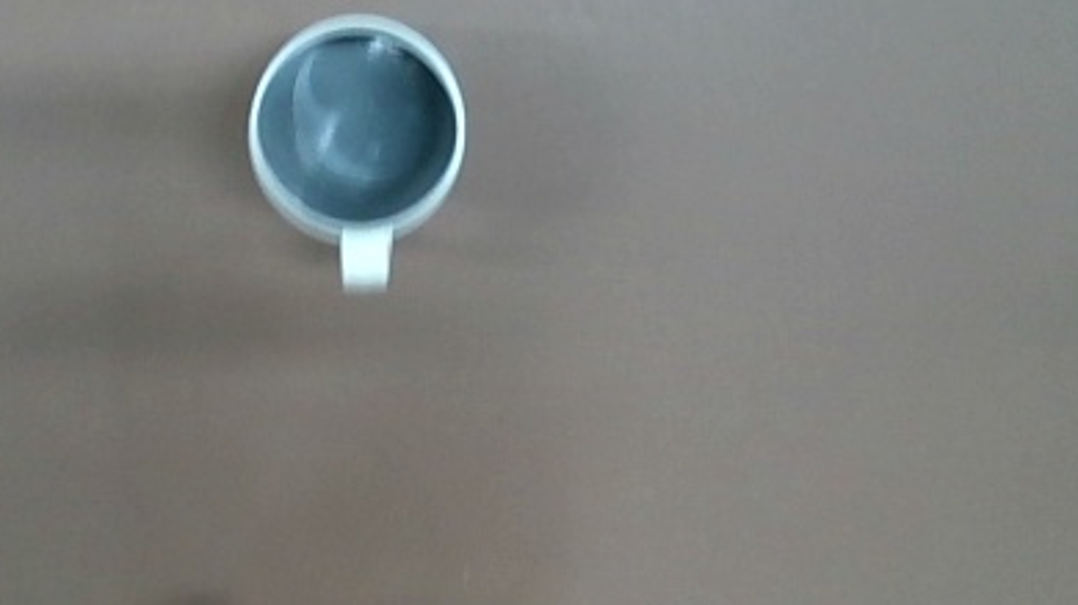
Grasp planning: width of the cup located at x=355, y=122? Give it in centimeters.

9.2

